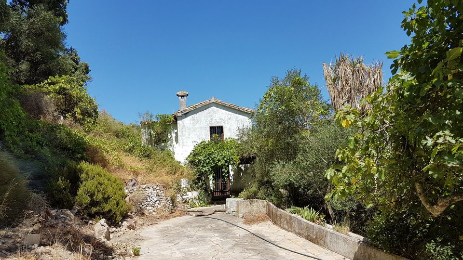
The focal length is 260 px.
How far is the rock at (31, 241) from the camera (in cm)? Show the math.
Endpoints: (23, 240), (40, 240)
Actual span ≈ 31.9 cm
Apparent span = 40 - 23 = 17 px
Depth = focal length · actual span / apparent span = 260 · 31.9 / 17 = 487.9 cm
